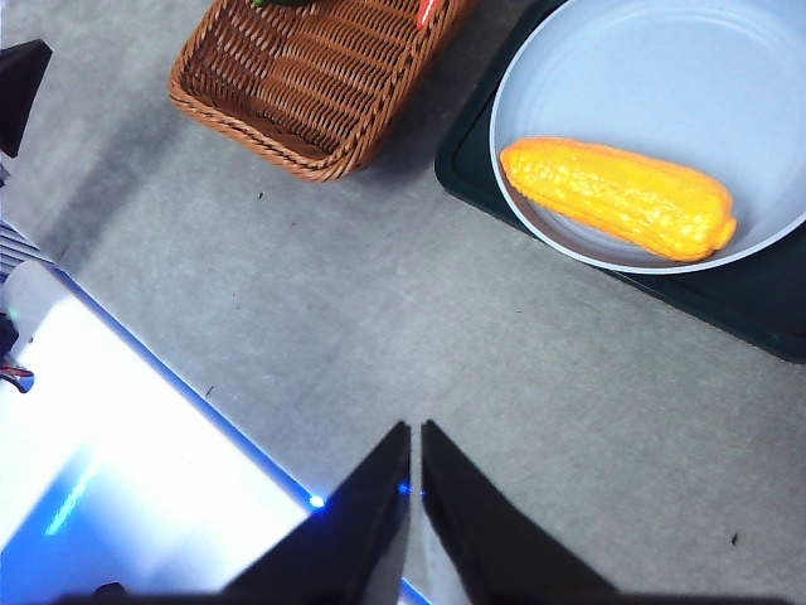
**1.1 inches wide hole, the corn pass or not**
no

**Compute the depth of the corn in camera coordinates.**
~11.8 inches

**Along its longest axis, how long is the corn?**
~5.4 inches

